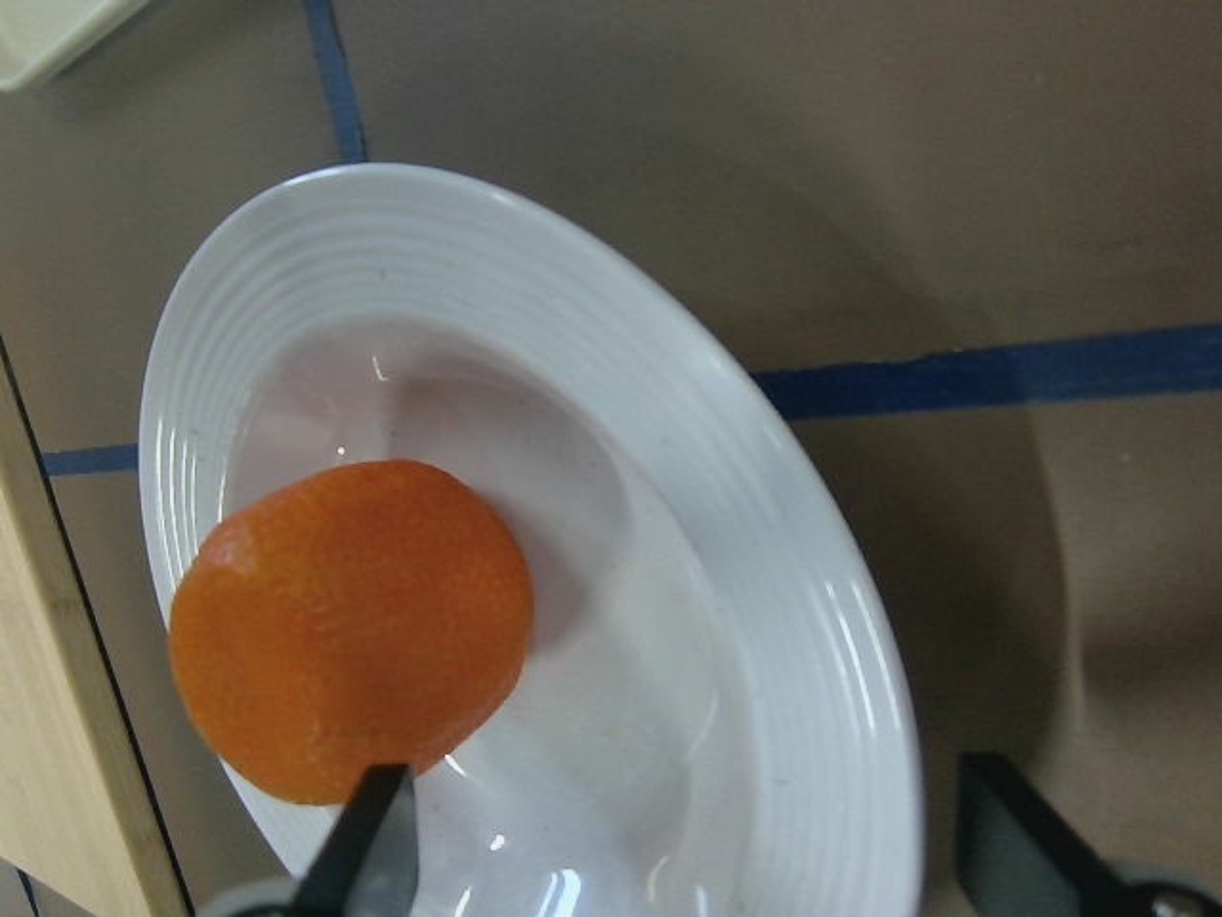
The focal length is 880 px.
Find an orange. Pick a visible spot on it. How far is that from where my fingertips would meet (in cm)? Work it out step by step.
Where the fingertips would meet: at (682, 784), depth ~ 16.0 cm
Orange: at (350, 619), depth ~ 16.6 cm
Forward = object depth - fingertip depth = 16.6 - 16.0 = 0.6 cm
Right of the fingertips ~ -6.2 cm
Down from the fingertips ~ -2.9 cm
Distance = sqrt(forward**2 + right**2 + down**2) = sqrt(0.6**2 + (-6.2)**2 + (-2.9)**2) = 6.9 cm
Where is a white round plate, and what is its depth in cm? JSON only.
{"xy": [697, 753], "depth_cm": 19.3}
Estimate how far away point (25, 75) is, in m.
0.268
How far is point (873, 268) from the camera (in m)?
0.150
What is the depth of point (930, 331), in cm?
14.8
